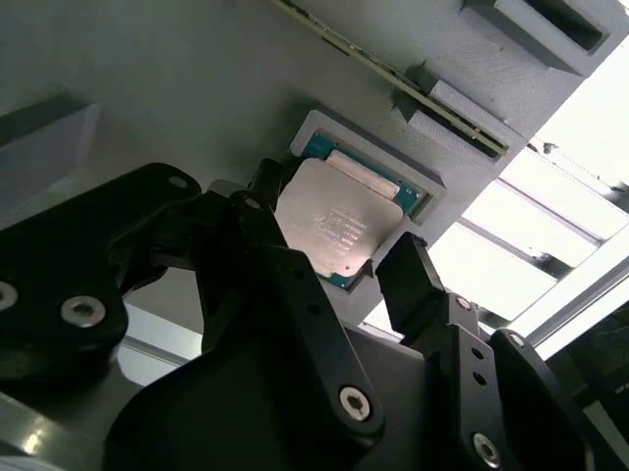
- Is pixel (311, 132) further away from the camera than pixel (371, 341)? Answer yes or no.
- Yes
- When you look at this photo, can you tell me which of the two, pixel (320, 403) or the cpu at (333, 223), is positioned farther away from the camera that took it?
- It's the cpu at (333, 223).
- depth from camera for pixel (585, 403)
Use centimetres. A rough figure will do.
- Approximately 146 cm.
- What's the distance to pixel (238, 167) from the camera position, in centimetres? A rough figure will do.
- It's about 15 cm away.
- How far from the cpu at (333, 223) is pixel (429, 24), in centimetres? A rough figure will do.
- About 7 cm.
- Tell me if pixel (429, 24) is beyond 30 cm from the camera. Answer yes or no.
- No
